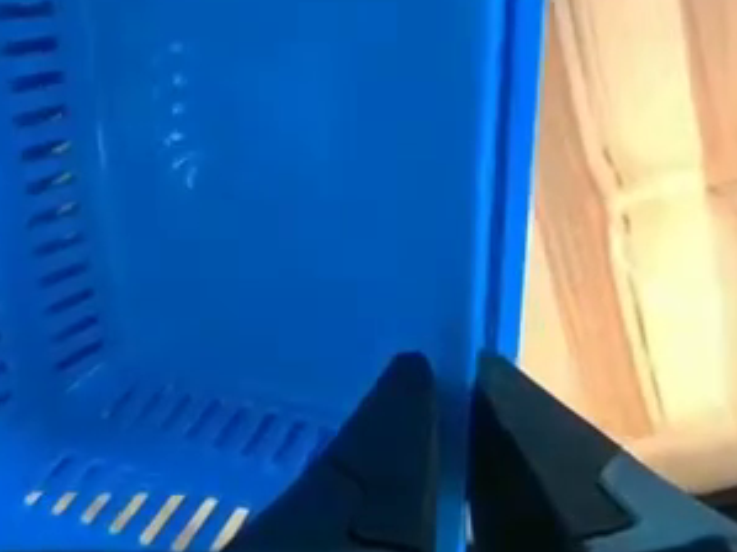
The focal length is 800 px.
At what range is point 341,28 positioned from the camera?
0.159 m

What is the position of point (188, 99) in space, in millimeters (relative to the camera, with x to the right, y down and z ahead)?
(-39, -38, 172)

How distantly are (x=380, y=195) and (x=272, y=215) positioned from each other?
0.083 ft

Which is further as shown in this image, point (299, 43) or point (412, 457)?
point (299, 43)

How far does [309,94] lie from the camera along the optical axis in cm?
16.5

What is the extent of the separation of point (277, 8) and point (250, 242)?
0.167 feet

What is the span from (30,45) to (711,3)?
153 mm

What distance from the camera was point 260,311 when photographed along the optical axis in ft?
0.601

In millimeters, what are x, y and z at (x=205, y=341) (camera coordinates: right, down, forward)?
(-38, 15, 189)

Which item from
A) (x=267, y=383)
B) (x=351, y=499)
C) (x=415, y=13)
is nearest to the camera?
(x=351, y=499)

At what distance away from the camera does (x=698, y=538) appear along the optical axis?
0.198ft

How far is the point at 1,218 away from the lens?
0.517 feet

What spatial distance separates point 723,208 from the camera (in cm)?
20.9

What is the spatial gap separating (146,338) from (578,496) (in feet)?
0.472

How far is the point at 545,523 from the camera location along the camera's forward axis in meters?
0.067

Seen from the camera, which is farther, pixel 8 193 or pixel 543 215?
pixel 543 215

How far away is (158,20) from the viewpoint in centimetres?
16.7

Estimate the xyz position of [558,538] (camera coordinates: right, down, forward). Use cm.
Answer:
(1.5, 2.1, 6.4)

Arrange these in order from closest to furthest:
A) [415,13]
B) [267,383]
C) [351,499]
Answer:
[351,499] → [415,13] → [267,383]

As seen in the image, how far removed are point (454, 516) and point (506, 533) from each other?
20mm

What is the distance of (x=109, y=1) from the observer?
0.552ft

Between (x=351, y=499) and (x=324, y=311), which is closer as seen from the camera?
(x=351, y=499)

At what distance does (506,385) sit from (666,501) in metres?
0.028
